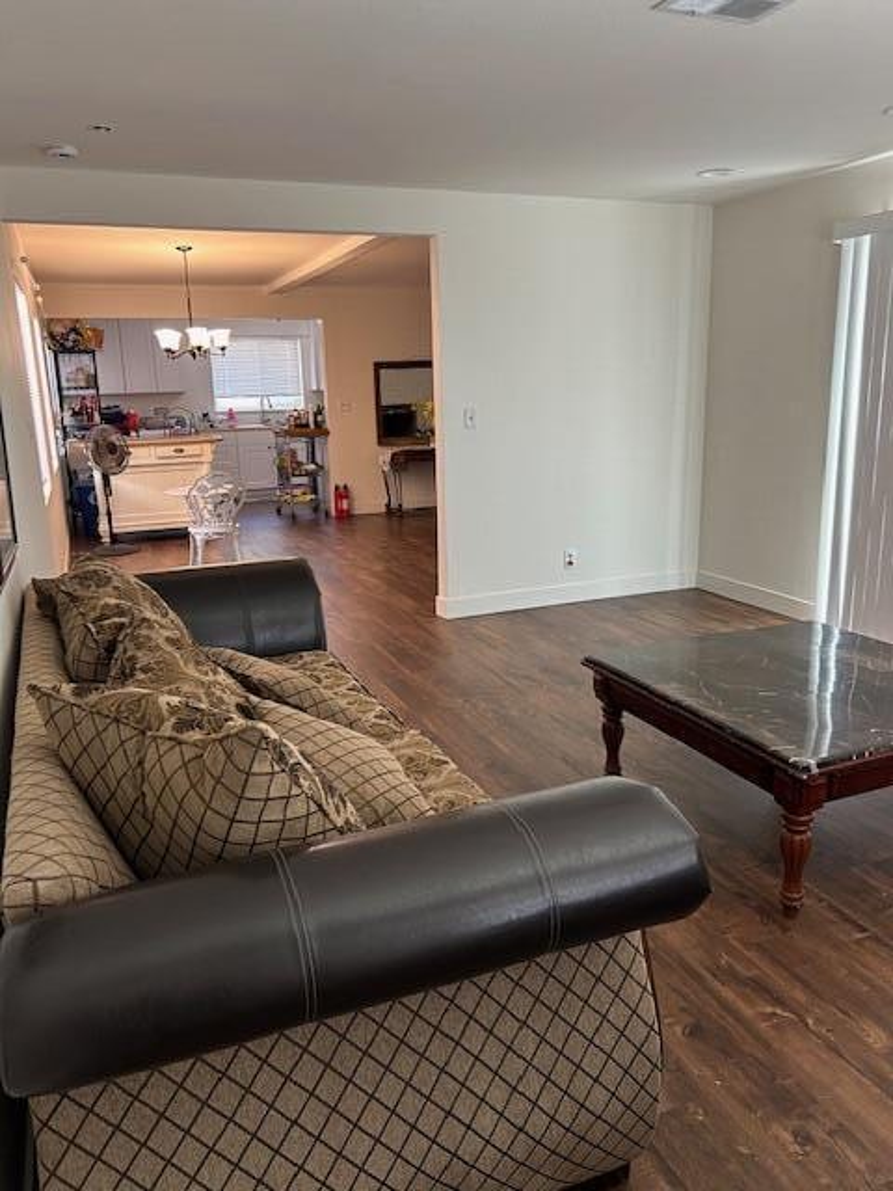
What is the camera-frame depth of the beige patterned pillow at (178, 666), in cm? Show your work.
Opposite edges: (111, 662), (247, 695)
Real size across the view ≈ 27.0 cm
Apparent size = sqrt((247 - 111)^2 + (695 - 662)^2) = 140 px
Focal length ≈ 910 px
Depth = focal length * real size / apparent size = 910 * 27.0 / 140 = 175.5 cm
